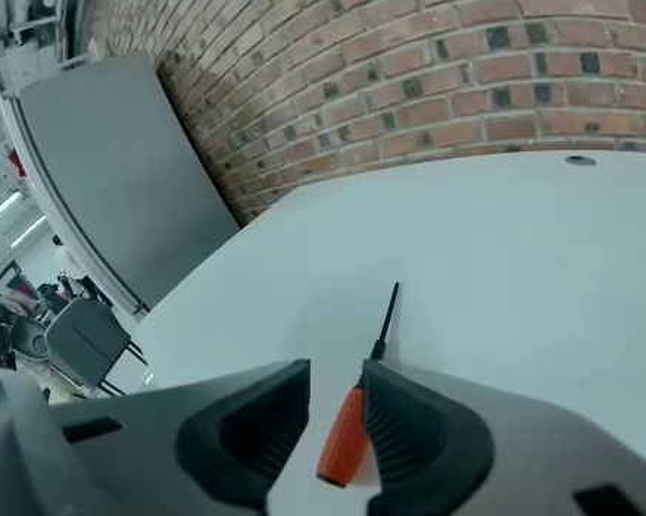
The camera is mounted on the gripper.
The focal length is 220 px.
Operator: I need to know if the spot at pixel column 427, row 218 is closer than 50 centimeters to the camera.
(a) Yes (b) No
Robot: (a) Yes
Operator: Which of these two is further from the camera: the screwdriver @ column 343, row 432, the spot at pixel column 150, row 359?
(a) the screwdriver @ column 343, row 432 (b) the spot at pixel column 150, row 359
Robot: (b) the spot at pixel column 150, row 359
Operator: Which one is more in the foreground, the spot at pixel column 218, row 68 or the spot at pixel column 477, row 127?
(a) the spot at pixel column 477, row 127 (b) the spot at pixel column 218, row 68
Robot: (a) the spot at pixel column 477, row 127
